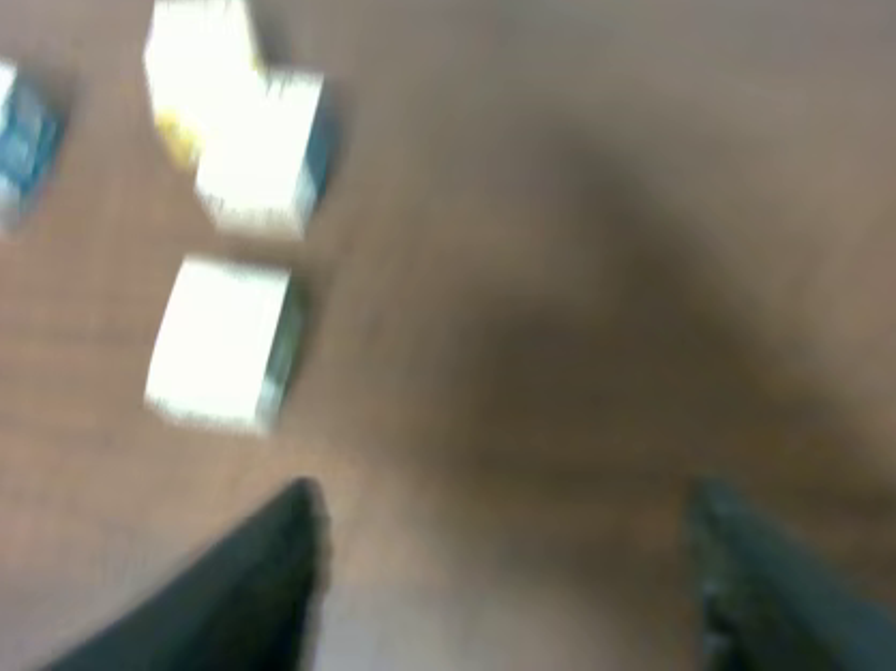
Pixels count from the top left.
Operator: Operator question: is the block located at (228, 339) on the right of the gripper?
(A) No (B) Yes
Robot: (A)
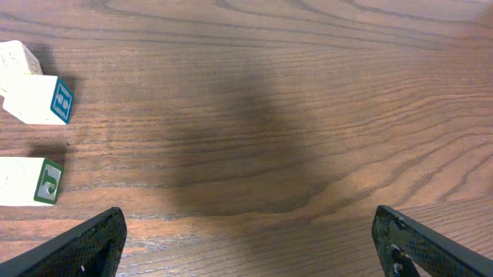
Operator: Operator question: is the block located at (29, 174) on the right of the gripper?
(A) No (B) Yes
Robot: (A)
